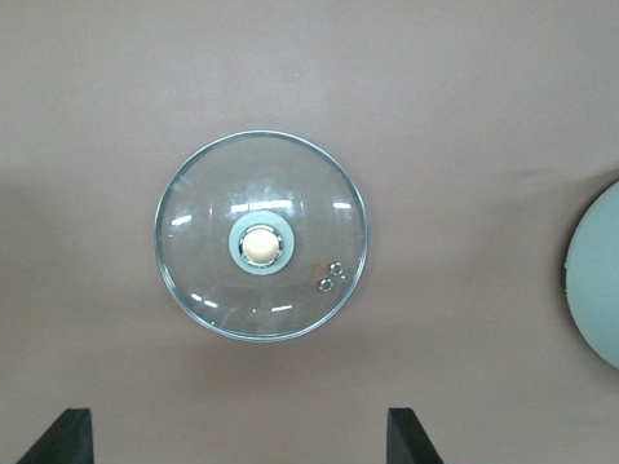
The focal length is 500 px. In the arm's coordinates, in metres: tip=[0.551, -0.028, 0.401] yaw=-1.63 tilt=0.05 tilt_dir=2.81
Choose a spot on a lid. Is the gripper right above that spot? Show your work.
Lid: pixel (261, 232)
Spot straight below the gripper: (267, 244)
Error right in the image ~ -0.006 m
Error up in the image ~ 0.012 m
Image right, in the arm's axes = (cos(yaw), sin(yaw)) = (cos(-1.63), sin(-1.63)) = (-0.059, -0.998)
Image up, in the arm's axes = (-sin(yaw), cos(yaw)) = (0.998, -0.059)
Move = error right * image right + error up * image up = -0.006 * (-0.059, -0.998) + 0.012 * (0.998, -0.059) = (0.012, 0.005) m
Goal = tip + move = (0.551, -0.028) + (0.012, 0.005) = (0.563, -0.023) m
Length of the move = sqrt(0.012**2 + 0.005**2) = 0.013 m
Lined up (within 0.02 m)? 0.013 < 0.02, so yes
